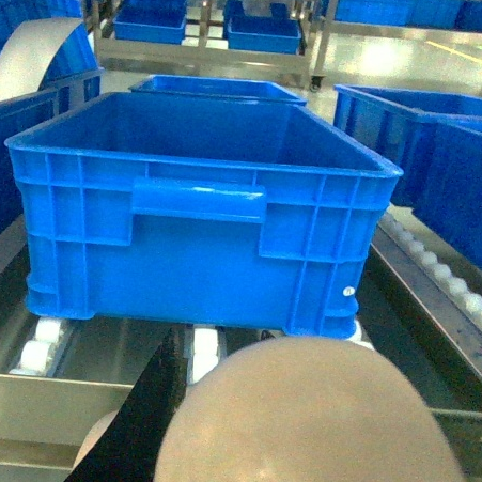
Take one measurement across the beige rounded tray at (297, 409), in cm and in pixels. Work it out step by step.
Actual span ≈ 4.2 cm
Edges: (177, 409), (430, 409)
Apparent span = 430 − 177 = 253 px
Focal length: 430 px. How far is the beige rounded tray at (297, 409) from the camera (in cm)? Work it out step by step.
Depth = focal length × actual span ÷ apparent span = 430 × 4.2 ÷ 253 = 7.1 cm
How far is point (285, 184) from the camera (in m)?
0.335
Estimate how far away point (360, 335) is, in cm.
42.0
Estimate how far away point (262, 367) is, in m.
0.077
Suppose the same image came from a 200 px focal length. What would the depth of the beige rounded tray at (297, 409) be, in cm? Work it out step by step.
Depth = focal length × actual span ÷ apparent span = 200 × 4.2 ÷ 253 = 3.3 cm
